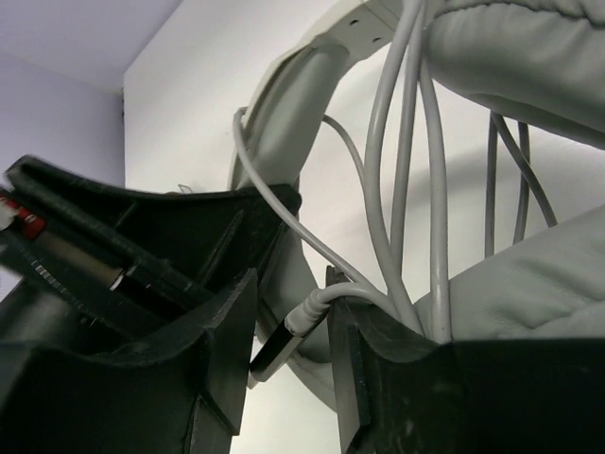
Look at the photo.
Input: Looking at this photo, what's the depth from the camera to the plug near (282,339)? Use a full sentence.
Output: The plug near (282,339) has a depth from the camera of 0.136 m.
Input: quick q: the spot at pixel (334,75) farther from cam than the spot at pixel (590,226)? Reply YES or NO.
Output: YES
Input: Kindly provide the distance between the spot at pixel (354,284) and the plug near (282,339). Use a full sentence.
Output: The 3D distance between the spot at pixel (354,284) and the plug near (282,339) comes to 0.039 m.
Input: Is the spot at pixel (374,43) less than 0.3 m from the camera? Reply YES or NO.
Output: YES
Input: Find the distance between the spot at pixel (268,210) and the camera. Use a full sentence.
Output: The range from the camera to the spot at pixel (268,210) is 0.176 m.
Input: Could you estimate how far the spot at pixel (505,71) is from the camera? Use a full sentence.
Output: The spot at pixel (505,71) is at a depth of 0.107 m.
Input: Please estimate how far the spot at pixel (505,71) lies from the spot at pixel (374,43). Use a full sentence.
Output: From the spot at pixel (505,71) to the spot at pixel (374,43) it is 0.072 m.
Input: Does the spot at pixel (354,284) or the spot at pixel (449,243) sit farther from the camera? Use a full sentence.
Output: Between the spot at pixel (449,243) and the spot at pixel (354,284), the one that lies farther from the camera is the spot at pixel (449,243).
